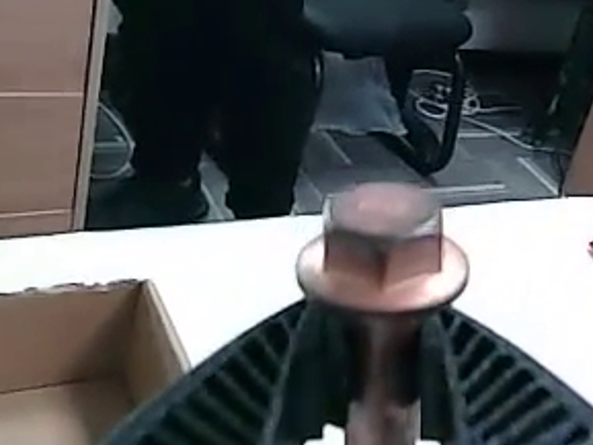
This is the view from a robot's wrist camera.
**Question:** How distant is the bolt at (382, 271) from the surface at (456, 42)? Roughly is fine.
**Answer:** 1743mm

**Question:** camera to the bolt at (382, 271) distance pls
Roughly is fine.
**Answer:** 117mm

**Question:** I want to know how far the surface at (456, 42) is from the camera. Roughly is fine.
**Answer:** 1795mm

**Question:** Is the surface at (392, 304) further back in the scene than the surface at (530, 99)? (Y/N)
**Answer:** N

